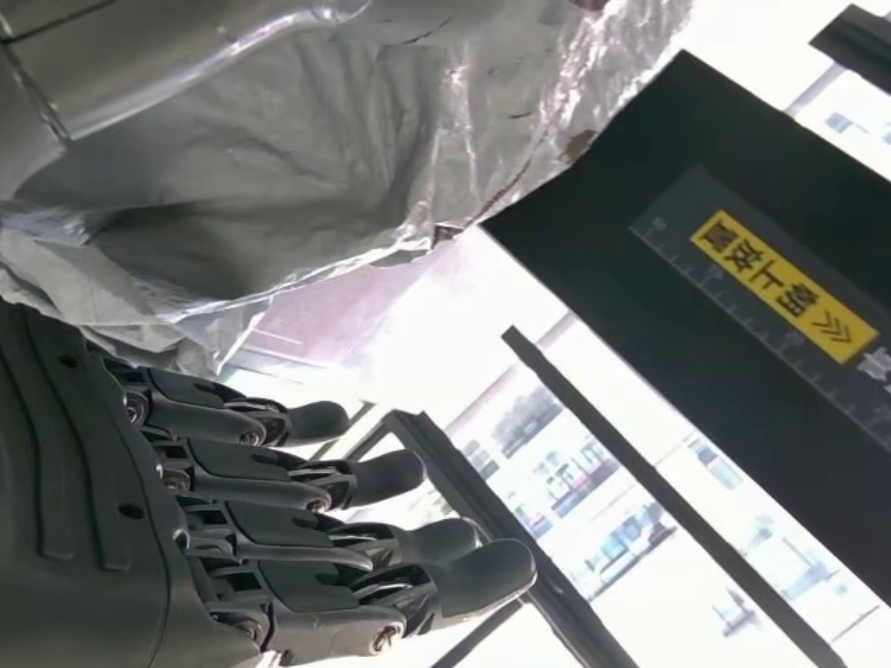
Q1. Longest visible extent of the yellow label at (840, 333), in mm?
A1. 85 millimetres.

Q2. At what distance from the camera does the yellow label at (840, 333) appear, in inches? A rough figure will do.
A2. 10 inches.

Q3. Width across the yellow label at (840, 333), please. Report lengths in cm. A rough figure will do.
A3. 2 centimetres.

